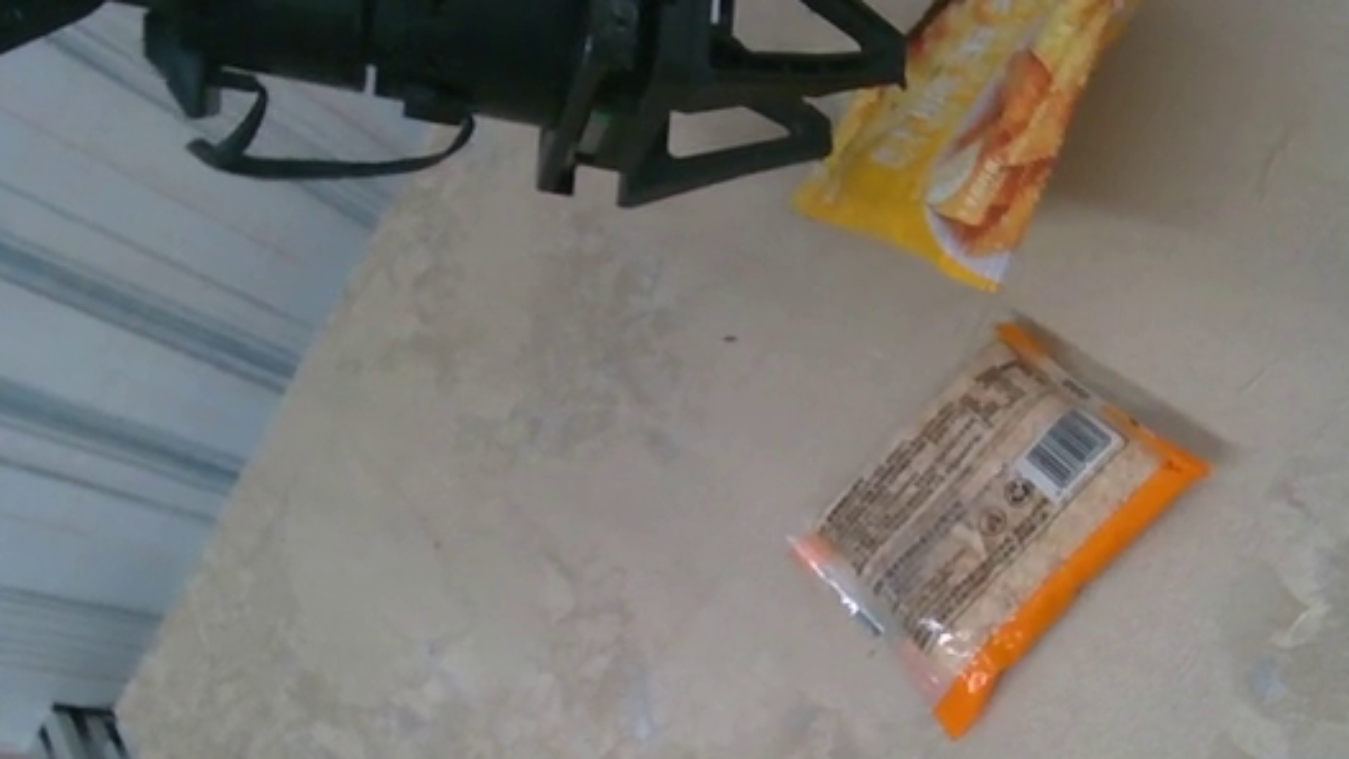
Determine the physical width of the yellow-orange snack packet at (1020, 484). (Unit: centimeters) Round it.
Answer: 9 centimeters
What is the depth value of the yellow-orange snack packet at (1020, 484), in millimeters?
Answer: 280 millimeters
